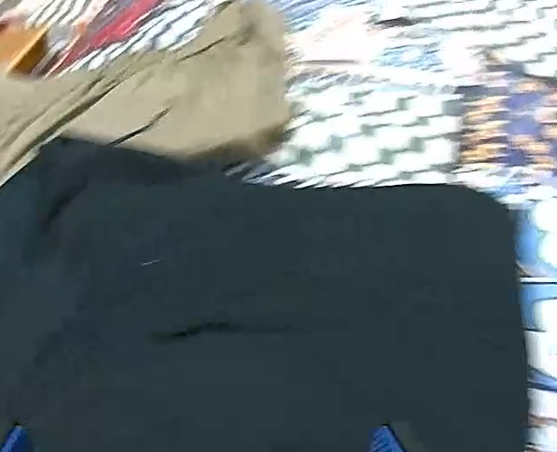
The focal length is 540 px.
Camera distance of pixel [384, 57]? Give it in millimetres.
355
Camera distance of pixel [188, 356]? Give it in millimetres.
187
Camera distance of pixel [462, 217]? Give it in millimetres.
217
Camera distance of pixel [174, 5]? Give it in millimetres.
519
